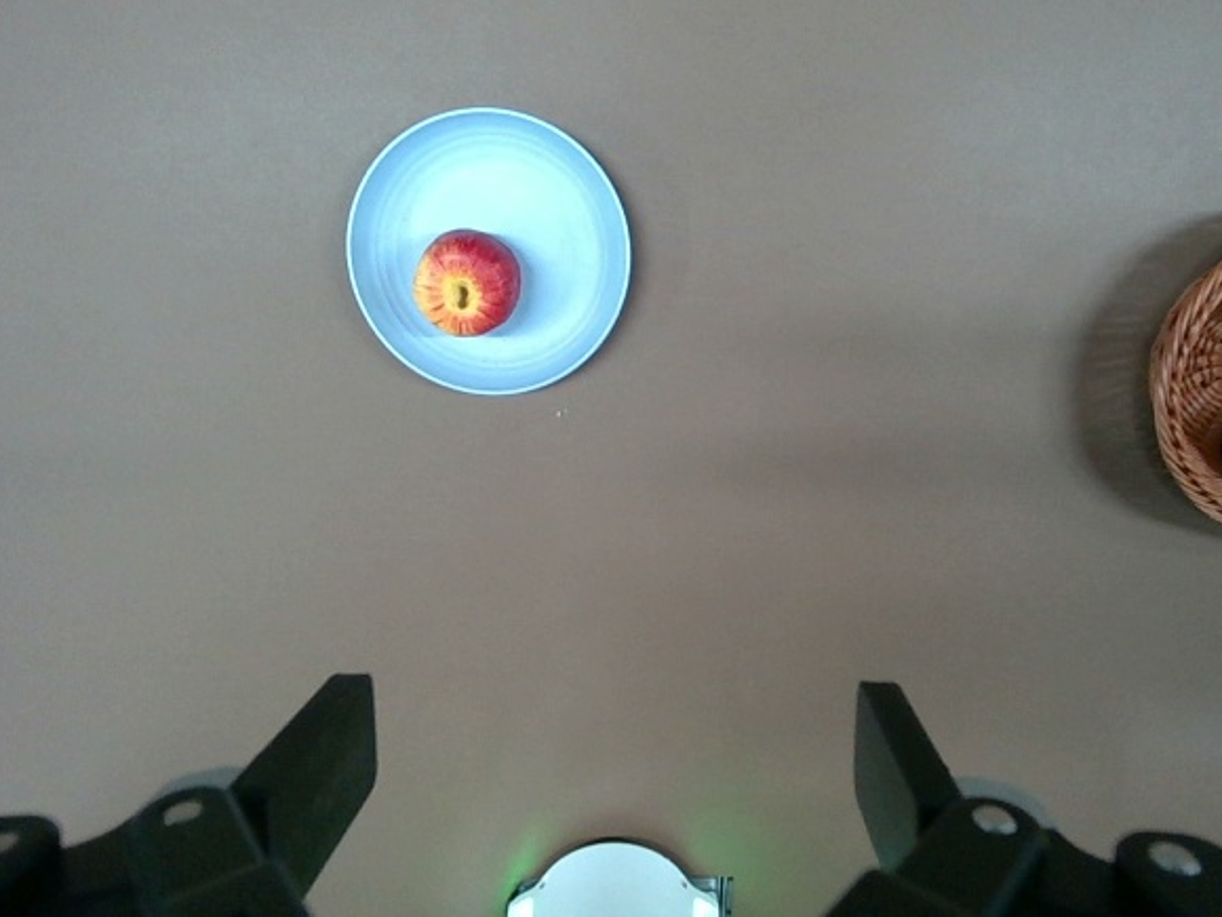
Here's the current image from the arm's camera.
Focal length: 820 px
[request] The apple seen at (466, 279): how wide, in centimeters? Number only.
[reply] 6.8
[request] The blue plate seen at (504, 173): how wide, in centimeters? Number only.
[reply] 19.6
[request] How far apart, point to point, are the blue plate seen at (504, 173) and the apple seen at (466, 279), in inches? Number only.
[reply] 3.6
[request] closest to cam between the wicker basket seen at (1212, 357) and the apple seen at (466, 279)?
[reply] apple
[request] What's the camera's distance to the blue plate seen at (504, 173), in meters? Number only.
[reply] 0.575
